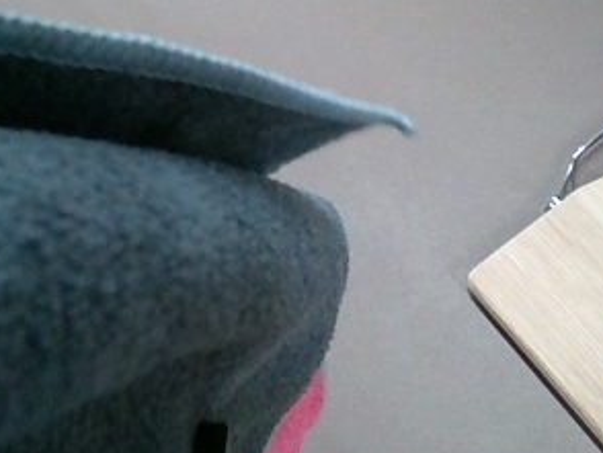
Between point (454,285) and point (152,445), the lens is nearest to point (152,445).
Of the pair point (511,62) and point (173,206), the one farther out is point (511,62).
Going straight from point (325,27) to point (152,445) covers 16.8 inches.
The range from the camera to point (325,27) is 20.3 inches.
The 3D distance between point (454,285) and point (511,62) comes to 5.6 inches.
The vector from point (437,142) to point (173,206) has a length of 14.9 inches.
